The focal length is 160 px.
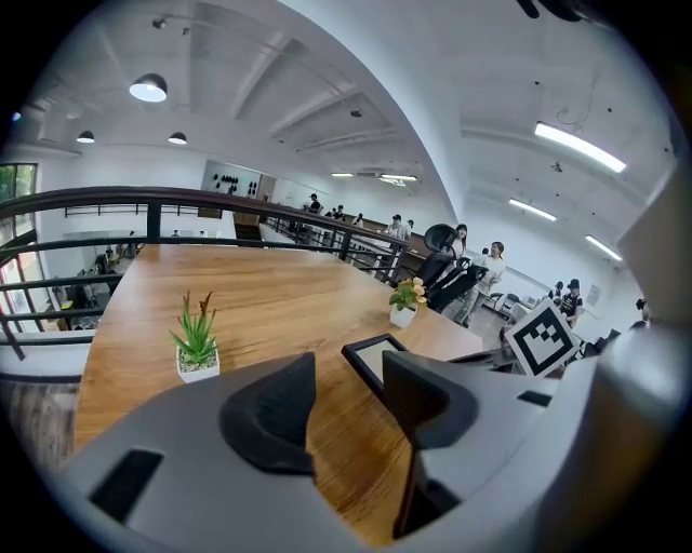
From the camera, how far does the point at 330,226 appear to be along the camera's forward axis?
3.732ft

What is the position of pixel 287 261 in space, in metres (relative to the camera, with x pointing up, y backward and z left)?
(0.057, -0.688, 0.260)

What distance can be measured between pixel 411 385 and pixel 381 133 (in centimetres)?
440.8

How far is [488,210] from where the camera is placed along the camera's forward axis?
3723mm

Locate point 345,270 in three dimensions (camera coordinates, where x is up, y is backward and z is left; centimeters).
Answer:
(2.3, -84.0, 0.6)

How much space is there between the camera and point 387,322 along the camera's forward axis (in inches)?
18.48

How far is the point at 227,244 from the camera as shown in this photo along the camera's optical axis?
0.700 metres

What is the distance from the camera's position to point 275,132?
3582 millimetres

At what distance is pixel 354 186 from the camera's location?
17.652 ft

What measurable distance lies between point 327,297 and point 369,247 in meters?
2.517

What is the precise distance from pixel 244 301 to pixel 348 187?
19.688 ft

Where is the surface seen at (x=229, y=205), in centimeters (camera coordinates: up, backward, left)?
(32.9, -64.4, 55.4)

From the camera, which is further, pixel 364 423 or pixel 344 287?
pixel 344 287

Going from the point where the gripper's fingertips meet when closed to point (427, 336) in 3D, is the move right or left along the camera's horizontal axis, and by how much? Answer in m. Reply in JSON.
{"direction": "right", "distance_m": 0.241}

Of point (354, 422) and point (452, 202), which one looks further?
point (452, 202)

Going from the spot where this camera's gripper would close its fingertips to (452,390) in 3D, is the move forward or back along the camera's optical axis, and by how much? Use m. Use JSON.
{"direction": "back", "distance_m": 0.064}

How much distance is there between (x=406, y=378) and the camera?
0.226 feet

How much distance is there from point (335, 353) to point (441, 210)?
5.428m

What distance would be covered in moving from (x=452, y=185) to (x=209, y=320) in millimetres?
3761

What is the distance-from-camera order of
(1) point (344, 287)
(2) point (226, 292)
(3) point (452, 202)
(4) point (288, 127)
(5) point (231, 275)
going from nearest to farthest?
(2) point (226, 292)
(5) point (231, 275)
(1) point (344, 287)
(3) point (452, 202)
(4) point (288, 127)

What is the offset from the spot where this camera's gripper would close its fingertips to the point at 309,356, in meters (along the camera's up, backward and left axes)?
(0.003, 0.018, 0.030)

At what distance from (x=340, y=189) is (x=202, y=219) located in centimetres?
448.7

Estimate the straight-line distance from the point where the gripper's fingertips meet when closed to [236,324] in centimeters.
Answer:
28.0

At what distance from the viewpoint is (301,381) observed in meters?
0.078

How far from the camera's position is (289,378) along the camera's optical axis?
6.9 cm

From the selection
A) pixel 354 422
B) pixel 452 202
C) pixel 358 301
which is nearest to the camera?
pixel 354 422

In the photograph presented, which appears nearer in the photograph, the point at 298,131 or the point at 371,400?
the point at 371,400
